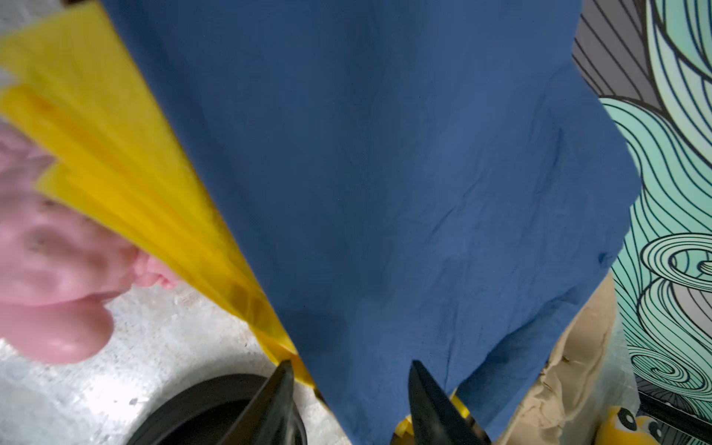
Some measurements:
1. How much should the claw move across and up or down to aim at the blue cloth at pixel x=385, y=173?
Move 16 mm to the right and 59 mm up to align with the blue cloth at pixel x=385, y=173.
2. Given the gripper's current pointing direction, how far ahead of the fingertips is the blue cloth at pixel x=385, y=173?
About 46 mm, forward only.
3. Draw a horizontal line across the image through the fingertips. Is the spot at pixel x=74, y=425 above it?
No.
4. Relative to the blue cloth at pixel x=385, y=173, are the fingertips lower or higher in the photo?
In the photo, the fingertips appear lower than the blue cloth at pixel x=385, y=173.
